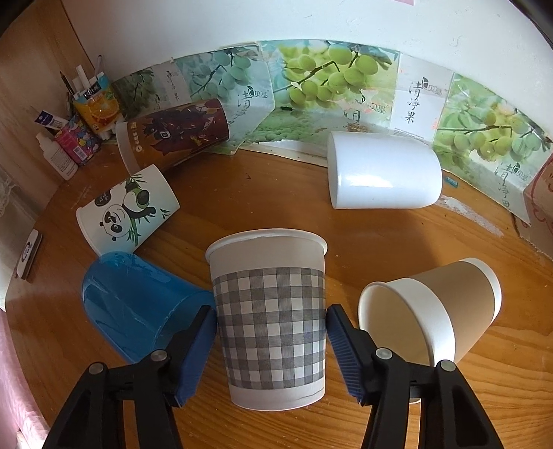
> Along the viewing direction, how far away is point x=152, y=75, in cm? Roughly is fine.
around 30 centimeters
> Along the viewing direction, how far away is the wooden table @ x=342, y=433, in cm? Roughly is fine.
around 10 centimeters
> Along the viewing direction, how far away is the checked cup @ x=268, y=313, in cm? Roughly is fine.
around 9 centimeters
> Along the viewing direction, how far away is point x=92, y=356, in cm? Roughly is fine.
around 14 centimeters
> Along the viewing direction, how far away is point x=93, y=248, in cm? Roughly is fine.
around 14 centimeters
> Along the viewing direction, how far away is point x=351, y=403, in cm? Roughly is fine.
around 11 centimeters
